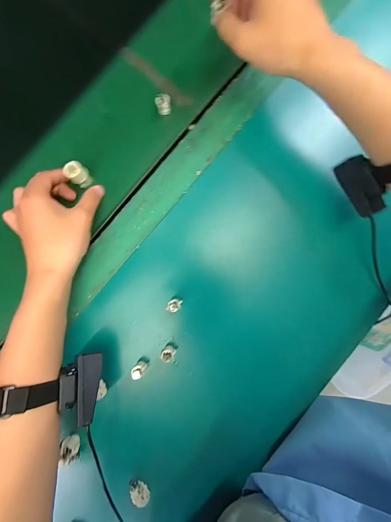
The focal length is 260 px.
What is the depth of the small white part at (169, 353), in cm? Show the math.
Opposite edges: (172, 345), (163, 362)
Real span ≈ 2.3 cm
Span in the image = √((172 - 163)² + (362 - 345)²) = 19 px
Depth = focal length × real span / span in the image = 260 × 2.3 / 19 = 31.5 cm
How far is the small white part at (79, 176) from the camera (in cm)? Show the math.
Opposite edges: (66, 163), (90, 186)
Real span ≈ 4.2 cm
Span in the image = √((90 - 66)² + (186 - 163)²) = 33 px
Depth = focal length × real span / span in the image = 260 × 4.2 / 33 = 33.1 cm
